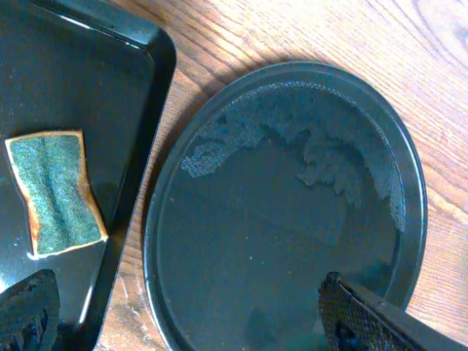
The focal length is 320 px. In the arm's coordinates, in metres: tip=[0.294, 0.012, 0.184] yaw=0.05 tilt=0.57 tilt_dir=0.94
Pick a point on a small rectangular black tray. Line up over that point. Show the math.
Small rectangular black tray: at (21, 67)
Spot straight below the gripper: (103, 210)
Gap right in the image ~ -0.063 m
Gap up in the image ~ 0.114 m
Image right, in the arm's axes = (cos(yaw), sin(yaw)) = (cos(0.05), sin(0.05)) = (0.999, 0.050)
Image up, in the arm's axes = (-sin(yaw), cos(yaw)) = (-0.050, 0.999)
Move = gap right * image right + gap up * image up = -0.063 * (0.999, 0.050) + 0.114 * (-0.050, 0.999) = (-0.069, 0.111) m
New position = tip + move = (0.294, 0.012) + (-0.069, 0.111) = (0.225, 0.123) m
Distance to move = sqrt((-0.069)**2 + 0.111**2) = 0.131 m
Already lined up (within 0.02 m)? 0.131 >= 0.02, so no
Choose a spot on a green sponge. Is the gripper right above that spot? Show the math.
Green sponge: at (47, 152)
Spot straight below the gripper: (103, 210)
Gap right in the image ~ -0.045 m
Gap up in the image ~ 0.047 m
Image right, in the arm's axes = (cos(yaw), sin(yaw)) = (cos(0.05), sin(0.05)) = (0.999, 0.050)
Image up, in the arm's axes = (-sin(yaw), cos(yaw)) = (-0.050, 0.999)
Move = gap right * image right + gap up * image up = -0.045 * (0.999, 0.050) + 0.047 * (-0.050, 0.999) = (-0.047, 0.045) m
New position = tip + move = (0.294, 0.012) + (-0.047, 0.045) = (0.247, 0.057) m
Distance to move = sqrt((-0.047)**2 + 0.045**2) = 0.065 m
Lined up (within 0.02 m)? 0.065 >= 0.02, so no
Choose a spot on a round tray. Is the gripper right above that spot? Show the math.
Round tray: at (288, 201)
Spot straight below the gripper: (103, 210)
Gap right in the image ~ 0.193 m
Gap up in the image ~ 0.003 m
Image right, in the arm's axes = (cos(yaw), sin(yaw)) = (cos(0.05), sin(0.05)) = (0.999, 0.050)
Image up, in the arm's axes = (-sin(yaw), cos(yaw)) = (-0.050, 0.999)
Move = gap right * image right + gap up * image up = 0.193 * (0.999, 0.050) + 0.003 * (-0.050, 0.999) = (0.193, 0.013) m
New position = tip + move = (0.294, 0.012) + (0.193, 0.013) = (0.487, 0.025) m
Distance to move = sqrt(0.193**2 + 0.013**2) = 0.193 m
Lined up (within 0.02 m)? 0.193 >= 0.02, so no
